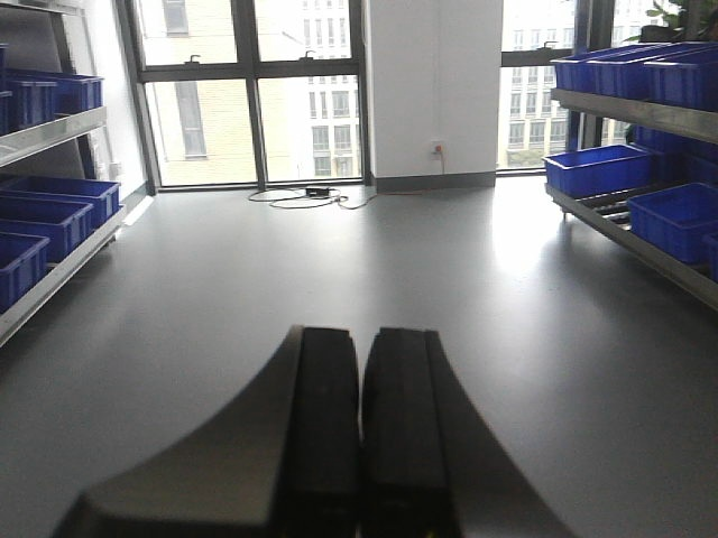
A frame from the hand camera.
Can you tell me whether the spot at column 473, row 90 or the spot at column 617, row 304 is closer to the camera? The spot at column 617, row 304.
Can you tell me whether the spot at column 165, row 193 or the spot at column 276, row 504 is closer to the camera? The spot at column 276, row 504.
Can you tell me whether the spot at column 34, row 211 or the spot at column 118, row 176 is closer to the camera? The spot at column 34, row 211.
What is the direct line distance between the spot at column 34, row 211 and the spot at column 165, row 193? 5 feet.
